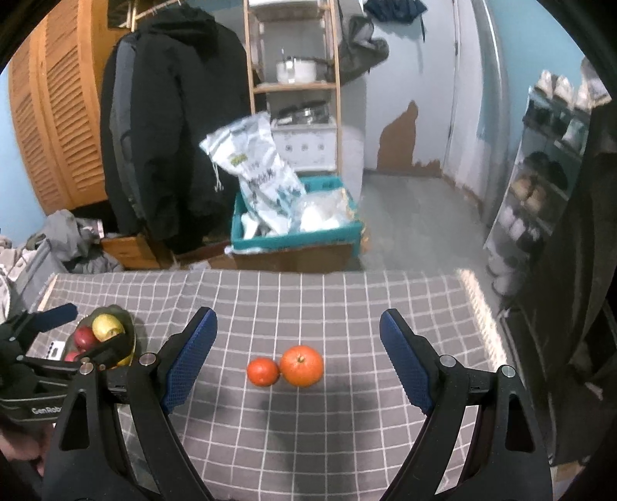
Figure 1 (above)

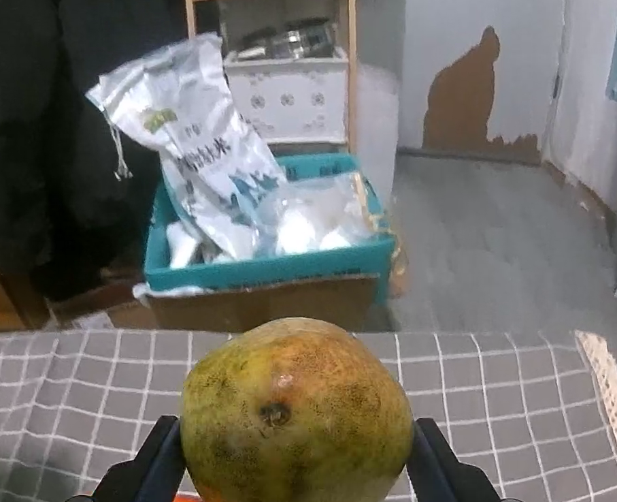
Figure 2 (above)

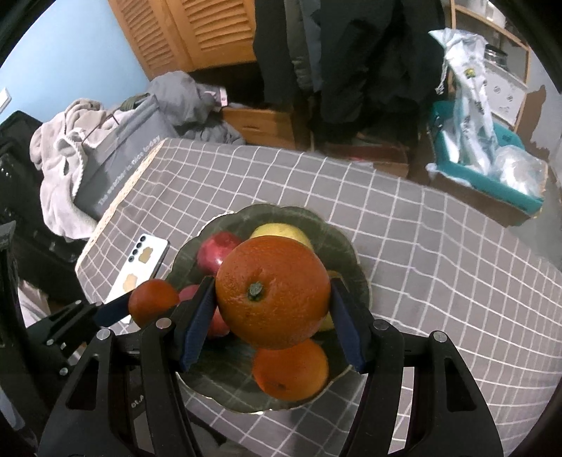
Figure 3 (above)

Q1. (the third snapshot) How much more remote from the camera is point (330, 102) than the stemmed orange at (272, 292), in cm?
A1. 33.6

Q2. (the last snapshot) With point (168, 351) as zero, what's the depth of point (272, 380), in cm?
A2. 8.2

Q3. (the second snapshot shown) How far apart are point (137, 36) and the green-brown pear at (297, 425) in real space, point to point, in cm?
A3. 70.2

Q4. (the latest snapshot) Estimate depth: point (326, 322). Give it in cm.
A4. 16.3

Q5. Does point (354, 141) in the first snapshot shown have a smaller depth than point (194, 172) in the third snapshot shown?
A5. no

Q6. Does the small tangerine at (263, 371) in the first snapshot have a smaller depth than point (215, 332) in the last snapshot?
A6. no

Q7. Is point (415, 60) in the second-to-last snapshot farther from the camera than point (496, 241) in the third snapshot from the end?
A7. yes

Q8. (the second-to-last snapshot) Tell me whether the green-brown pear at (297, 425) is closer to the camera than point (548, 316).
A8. yes

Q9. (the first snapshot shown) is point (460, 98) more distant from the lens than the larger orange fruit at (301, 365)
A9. yes

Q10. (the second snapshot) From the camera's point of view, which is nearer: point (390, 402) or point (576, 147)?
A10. point (390, 402)

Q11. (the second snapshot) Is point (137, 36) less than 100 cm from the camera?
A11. yes

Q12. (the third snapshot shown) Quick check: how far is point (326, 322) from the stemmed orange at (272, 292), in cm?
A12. 9.7

